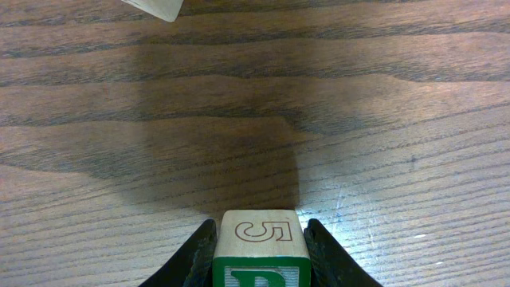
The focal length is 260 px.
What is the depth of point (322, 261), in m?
0.068
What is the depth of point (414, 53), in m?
0.096
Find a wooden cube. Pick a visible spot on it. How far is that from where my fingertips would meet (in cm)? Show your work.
Where the fingertips would meet: pixel (254, 235), depth ≈ 9.5 cm
Wooden cube: pixel (260, 259), depth ≈ 7.2 cm
Ahead = object depth - fingertip depth = 7.2 - 9.5 = -2.3 cm
Right of the fingertips ≈ 0.2 cm
Down from the fingertips ≈ -0.2 cm
Total distance = sqrt(ahead^2 + right^2 + down^2) = sqrt((-2.3)^2 + 0.2^2 + (-0.2)^2) = 2.3 cm
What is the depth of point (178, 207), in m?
0.105
